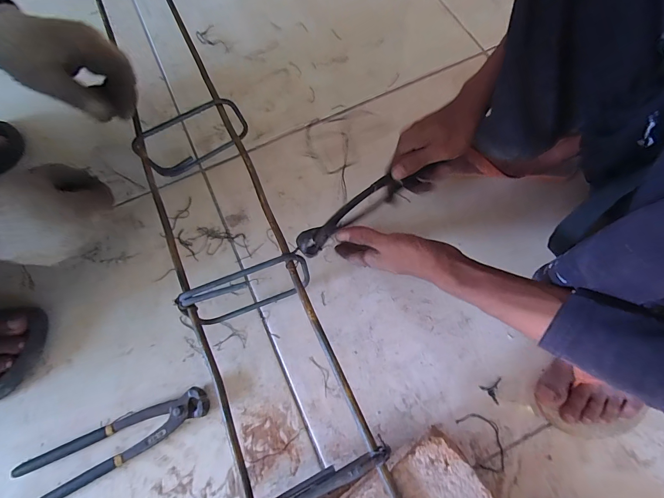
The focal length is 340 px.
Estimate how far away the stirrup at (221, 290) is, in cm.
39.5
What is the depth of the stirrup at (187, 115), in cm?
46.5
